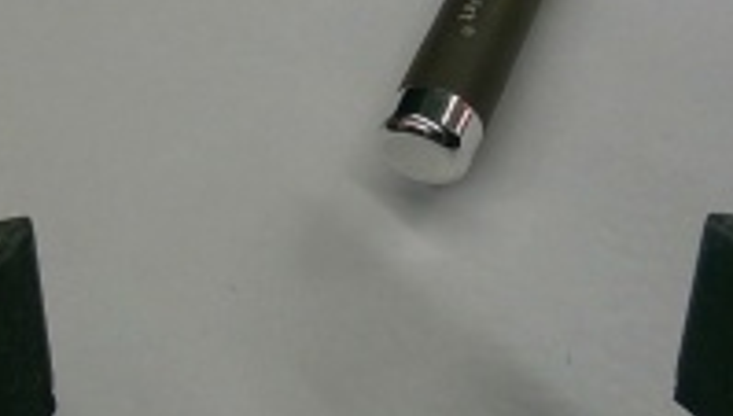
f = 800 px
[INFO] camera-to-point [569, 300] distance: 15 centimeters.
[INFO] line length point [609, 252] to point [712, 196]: 2 centimeters.
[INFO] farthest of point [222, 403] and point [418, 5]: Point [418, 5].
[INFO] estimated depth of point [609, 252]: 15 centimeters.
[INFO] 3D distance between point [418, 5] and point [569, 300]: 8 centimeters.
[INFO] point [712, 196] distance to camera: 15 centimeters.
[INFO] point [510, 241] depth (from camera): 15 centimeters.
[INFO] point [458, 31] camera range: 16 centimeters.
